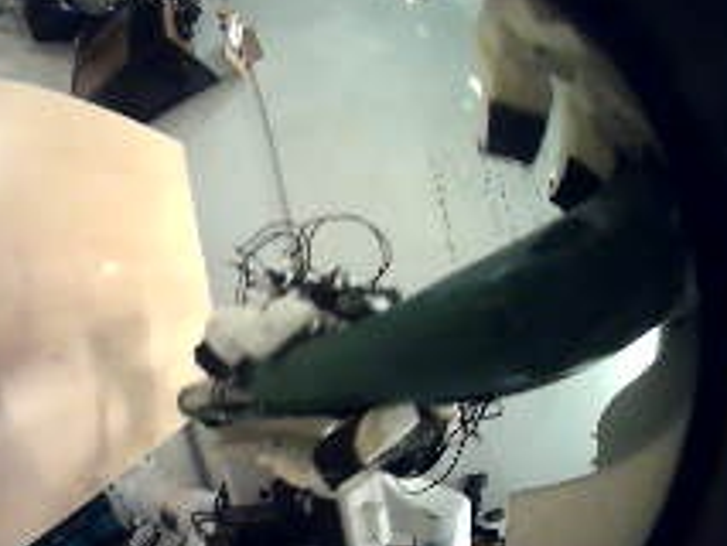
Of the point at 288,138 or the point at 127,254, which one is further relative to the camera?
the point at 288,138

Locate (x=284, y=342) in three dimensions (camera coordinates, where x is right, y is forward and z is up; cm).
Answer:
(-2.7, 8.7, -2.5)

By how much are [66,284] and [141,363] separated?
0.697 feet

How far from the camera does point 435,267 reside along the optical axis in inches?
43.24

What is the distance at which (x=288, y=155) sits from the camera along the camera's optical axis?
42.17 inches

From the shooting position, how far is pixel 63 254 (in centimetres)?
20.6

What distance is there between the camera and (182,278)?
514 millimetres

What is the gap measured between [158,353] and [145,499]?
306 millimetres

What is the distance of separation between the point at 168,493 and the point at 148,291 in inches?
16.18

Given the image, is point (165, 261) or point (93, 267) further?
point (165, 261)

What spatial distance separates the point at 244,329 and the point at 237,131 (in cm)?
130.9

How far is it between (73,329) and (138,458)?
0.922 ft

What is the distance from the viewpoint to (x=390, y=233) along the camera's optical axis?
1.089m

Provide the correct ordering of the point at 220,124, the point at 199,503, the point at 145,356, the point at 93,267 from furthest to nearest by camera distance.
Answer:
the point at 220,124 > the point at 145,356 > the point at 93,267 > the point at 199,503

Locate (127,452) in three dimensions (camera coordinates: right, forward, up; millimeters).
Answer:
(-378, 235, -313)

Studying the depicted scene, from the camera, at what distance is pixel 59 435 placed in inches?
4.89

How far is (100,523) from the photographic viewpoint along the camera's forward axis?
0.131 m

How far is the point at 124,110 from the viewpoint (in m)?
0.837

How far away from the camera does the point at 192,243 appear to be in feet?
1.918

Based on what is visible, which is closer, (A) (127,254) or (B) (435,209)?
(A) (127,254)

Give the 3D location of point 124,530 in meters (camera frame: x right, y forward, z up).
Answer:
(-0.390, 0.169, -0.500)

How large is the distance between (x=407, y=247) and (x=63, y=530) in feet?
4.251

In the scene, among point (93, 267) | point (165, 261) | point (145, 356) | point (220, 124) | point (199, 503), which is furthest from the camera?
point (220, 124)
